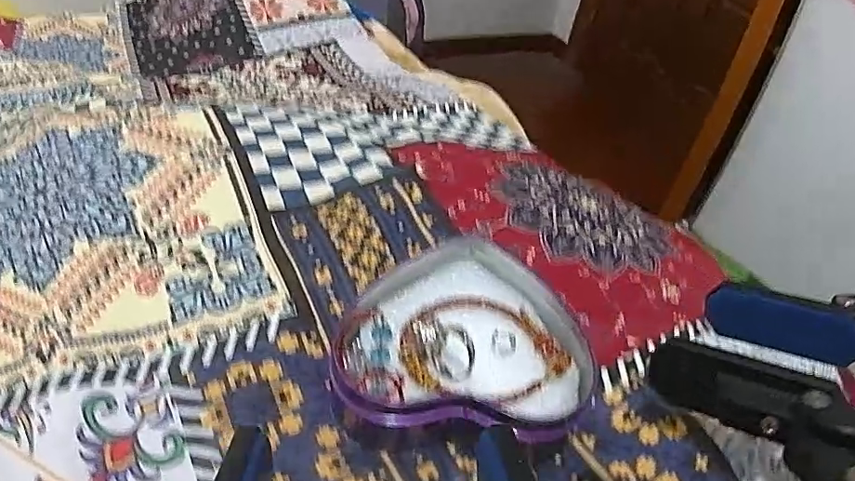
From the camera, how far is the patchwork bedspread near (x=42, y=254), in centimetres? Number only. 25.6
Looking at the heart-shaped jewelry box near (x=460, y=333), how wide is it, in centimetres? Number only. 9.8
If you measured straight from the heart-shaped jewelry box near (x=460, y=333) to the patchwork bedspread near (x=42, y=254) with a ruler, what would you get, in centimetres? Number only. 21.0
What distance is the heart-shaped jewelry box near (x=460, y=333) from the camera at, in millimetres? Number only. 232
